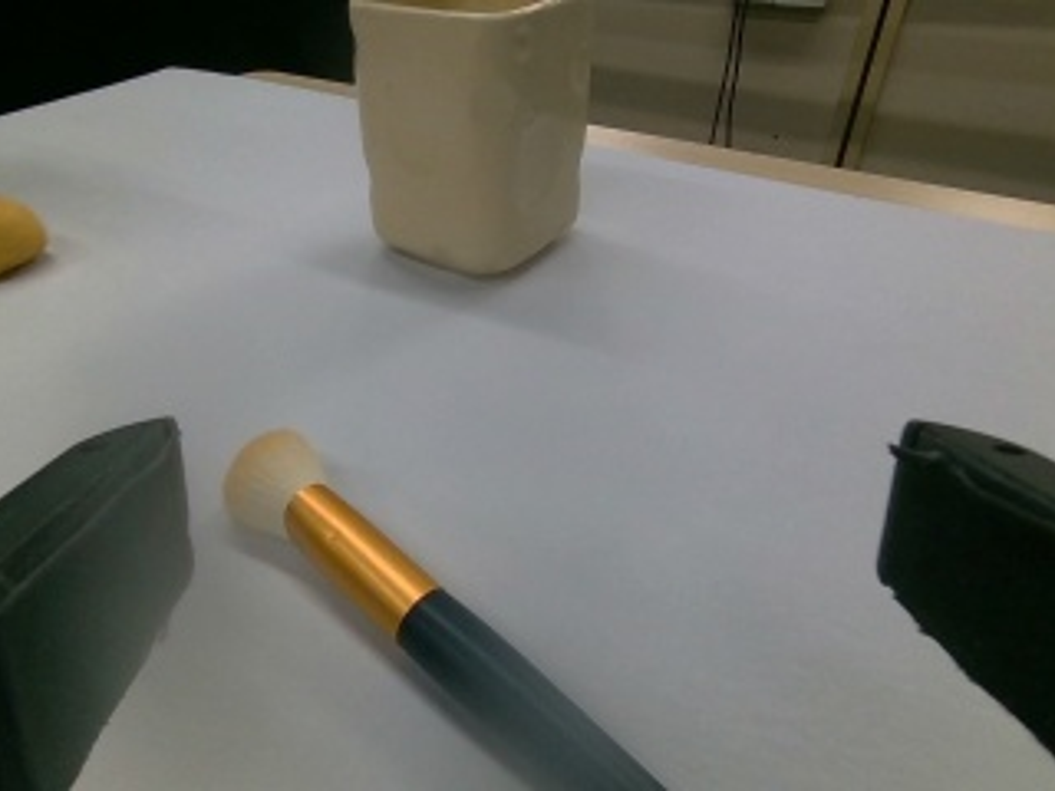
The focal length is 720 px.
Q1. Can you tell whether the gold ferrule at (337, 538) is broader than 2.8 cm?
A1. no

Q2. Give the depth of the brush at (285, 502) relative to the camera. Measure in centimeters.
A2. 18.9 cm

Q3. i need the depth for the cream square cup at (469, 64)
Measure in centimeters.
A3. 25.9 cm

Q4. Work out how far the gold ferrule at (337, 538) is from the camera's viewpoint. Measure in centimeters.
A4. 18.0 cm

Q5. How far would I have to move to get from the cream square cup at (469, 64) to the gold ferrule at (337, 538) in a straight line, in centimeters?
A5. 17.8 cm

